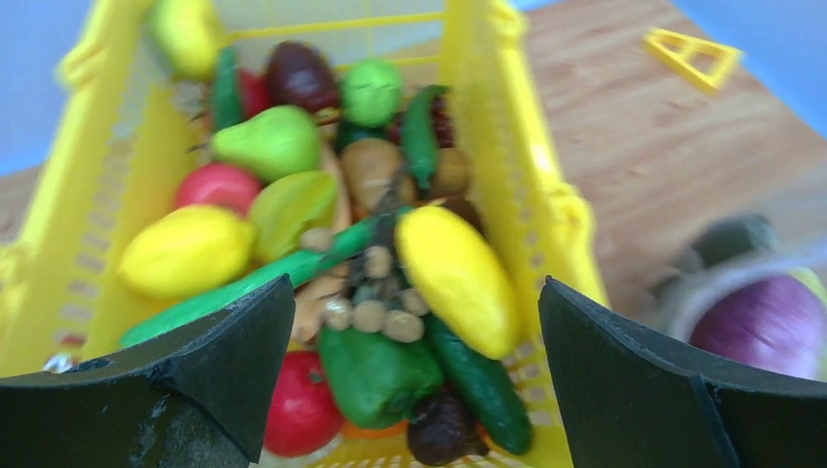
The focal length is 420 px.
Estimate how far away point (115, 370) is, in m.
0.069
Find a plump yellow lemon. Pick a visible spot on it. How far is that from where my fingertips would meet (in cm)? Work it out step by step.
Where the fingertips would meet: at (417, 287), depth ≈ 14.9 cm
Plump yellow lemon: at (187, 253), depth ≈ 29.0 cm
Ahead = object depth − fingertip depth = 29.0 − 14.9 = 14.1 cm
Right of the fingertips ≈ -16.0 cm
Down from the fingertips ≈ -0.6 cm
Straight-line distance = √(ahead² + right² + down²) = √(14.1² + (-16.0)² + (-0.6)²) = 21.3 cm
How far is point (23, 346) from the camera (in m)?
0.221
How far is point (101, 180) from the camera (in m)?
0.290
